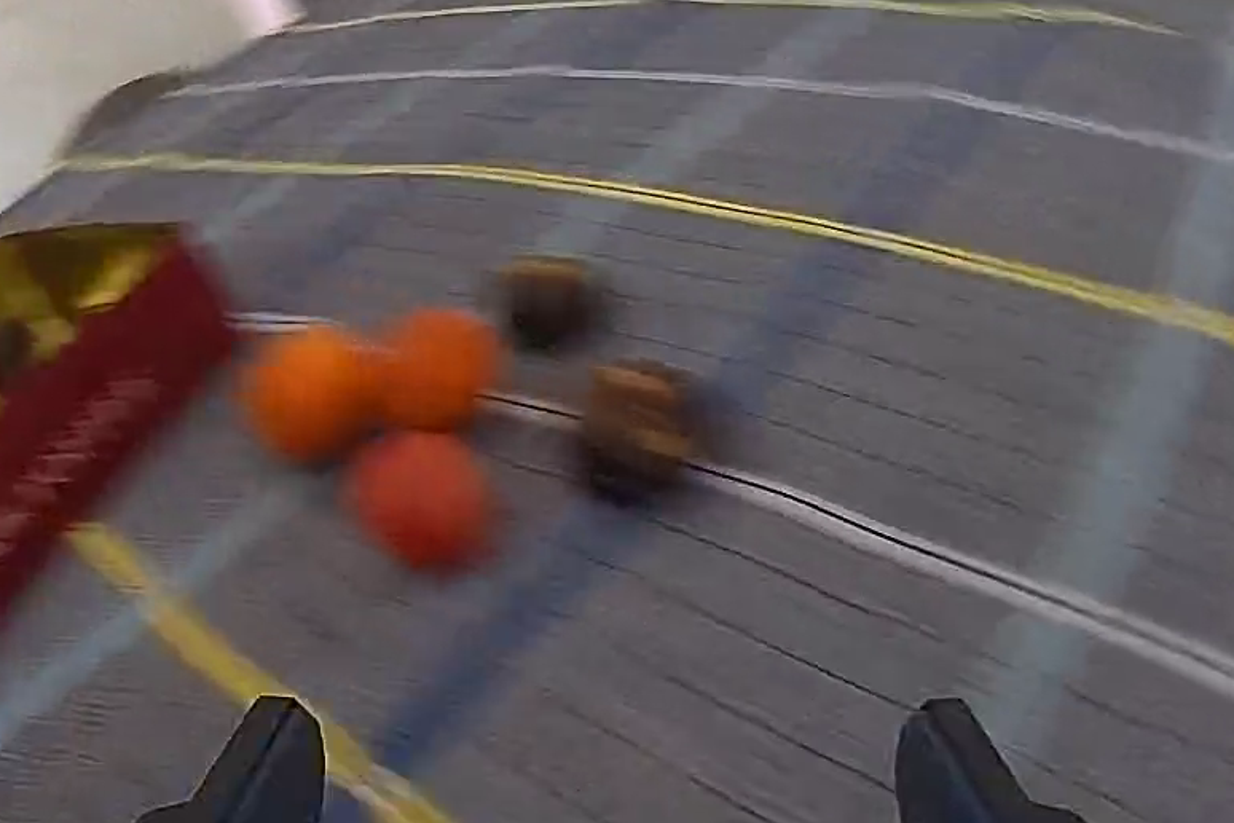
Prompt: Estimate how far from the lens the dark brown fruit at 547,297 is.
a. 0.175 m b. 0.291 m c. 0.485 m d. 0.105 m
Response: b. 0.291 m

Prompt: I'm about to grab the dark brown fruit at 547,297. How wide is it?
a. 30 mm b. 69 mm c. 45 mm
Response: a. 30 mm

